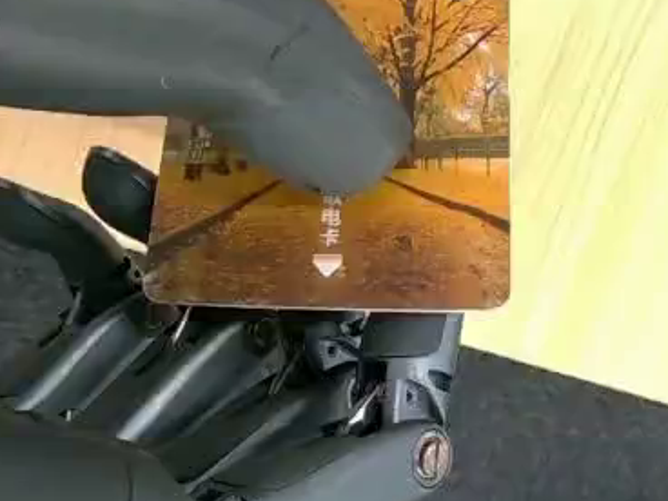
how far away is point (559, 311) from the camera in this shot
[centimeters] 32.1 cm or so.
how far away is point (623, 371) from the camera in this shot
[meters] About 0.341 m from the camera.
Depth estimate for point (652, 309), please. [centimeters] 33.9 cm from the camera.
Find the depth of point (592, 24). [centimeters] Looks like 29.7 cm.
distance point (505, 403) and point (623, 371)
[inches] roughly 38.2 in
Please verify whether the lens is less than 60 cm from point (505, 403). No
